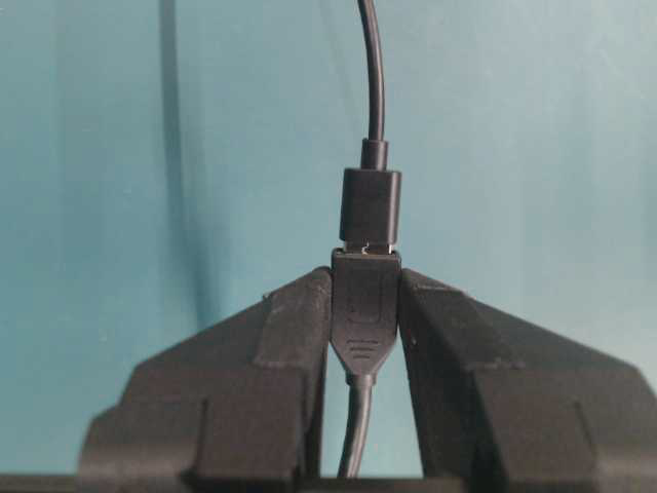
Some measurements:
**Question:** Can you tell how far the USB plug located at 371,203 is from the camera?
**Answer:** The depth is 15.7 centimeters.

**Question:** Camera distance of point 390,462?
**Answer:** About 21.2 centimeters.

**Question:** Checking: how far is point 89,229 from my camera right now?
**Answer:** It's about 18.5 centimeters away.

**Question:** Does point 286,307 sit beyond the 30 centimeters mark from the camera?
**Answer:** No

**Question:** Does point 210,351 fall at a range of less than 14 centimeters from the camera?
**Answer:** Yes

